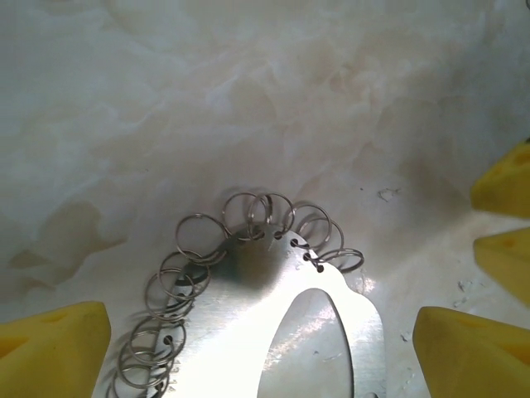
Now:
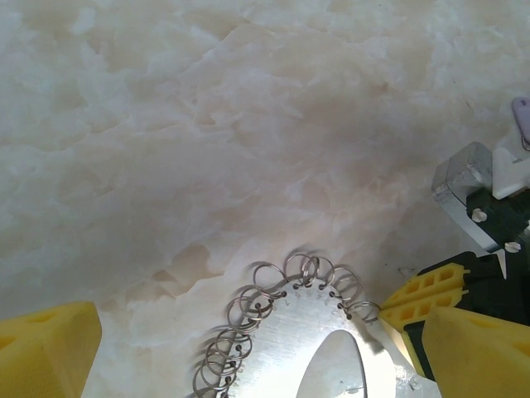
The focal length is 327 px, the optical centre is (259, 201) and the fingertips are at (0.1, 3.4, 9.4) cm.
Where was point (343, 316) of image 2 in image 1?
[313, 270]
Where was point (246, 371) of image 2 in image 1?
[183, 369]
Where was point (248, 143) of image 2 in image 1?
[137, 29]
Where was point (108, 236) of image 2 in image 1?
out of view
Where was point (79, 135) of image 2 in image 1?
out of view
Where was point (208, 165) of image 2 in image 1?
[72, 72]
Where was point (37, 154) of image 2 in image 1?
out of view
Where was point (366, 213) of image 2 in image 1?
[329, 120]
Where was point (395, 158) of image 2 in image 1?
[363, 35]
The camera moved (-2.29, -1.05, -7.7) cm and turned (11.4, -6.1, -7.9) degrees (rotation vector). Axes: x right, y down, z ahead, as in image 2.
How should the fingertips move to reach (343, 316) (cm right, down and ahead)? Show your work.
In image 1: (313, 270)
Lens distortion: small
Without the rotation = (313, 270) rotated by (-11.4, 6.1, 7.9) degrees = (339, 355)
Parallax in y = 355 - 316 = 39 px
Pixels from centre = 355 - 201 = 154 px
Depth = (focal length * move down - pixels from centre * move ahead) / parallax = (327 * (-1.05) - 154 * (-7.7)) / 39 = (-343.35 - (-1185.8)) / 39 = 842.45 / 39 = 21.6 cm
Right of the camera = (x - centre x) * depth / focal length = (343 - 259) * 21.6 / 327 = 5.5 cm
Down from the camera = (y - centre y) * depth / focal length = (316 - 201) * 21.6 / 327 = 7.6 cm
Offset = (right, down, depth) - fingertips = (5.5, 7.6, 21.6) - (0.1, 3.4, 9.4) = (5.4, 4.2, 12.2) cm
If I closed now, would that point be between the fingertips? no
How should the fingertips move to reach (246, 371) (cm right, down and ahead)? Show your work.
In image 1: (183, 369)
Lens distortion: small
Without the rotation = (183, 369) rotated by (-11.4, 6.1, 7.9) degrees = (182, 444)
Parallax in y = 444 - 371 = 73 px
Pixels from centre = 444 - 201 = 243 px
Depth = (focal length * move down - pixels from centre * move ahead) / parallax = (327 * (-1.05) - 243 * (-7.7)) / 73 = (-343.35 - (-1871.1)) / 73 = 1527.75 / 73 = 20.9 cm
Right of the camera = (x - centre x) * depth / focal length = (246 - 259) * 20.9 / 327 = -0.8 cm
Down from the camera = (y - centre y) * depth / focal length = (371 - 201) * 20.9 / 327 = 10.9 cm
Offset = (right, down, depth) - fingertips = (-0.8, 10.9, 20.9) - (0.1, 3.4, 9.4) = (-0.9, 7.5, 11.5) cm
If I closed now, would that point be between the fingertips? no
